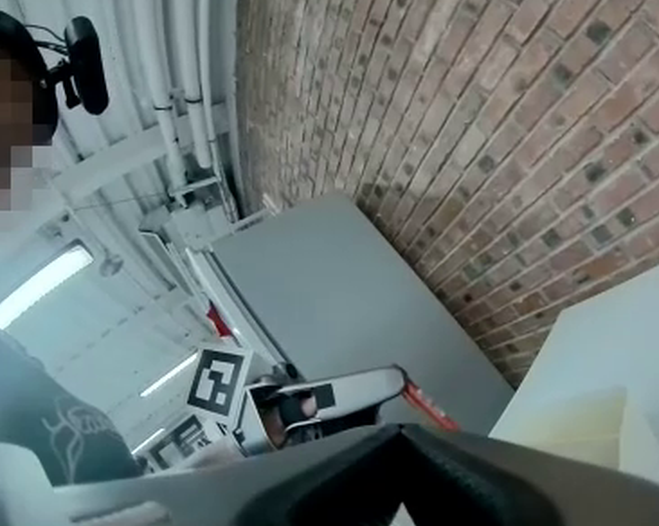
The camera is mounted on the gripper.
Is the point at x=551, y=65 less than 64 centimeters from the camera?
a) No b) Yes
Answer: b) Yes
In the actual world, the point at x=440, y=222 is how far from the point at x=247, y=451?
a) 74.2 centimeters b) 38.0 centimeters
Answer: a) 74.2 centimeters
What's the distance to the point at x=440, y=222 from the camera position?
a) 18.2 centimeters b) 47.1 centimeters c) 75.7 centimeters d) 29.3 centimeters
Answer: c) 75.7 centimeters
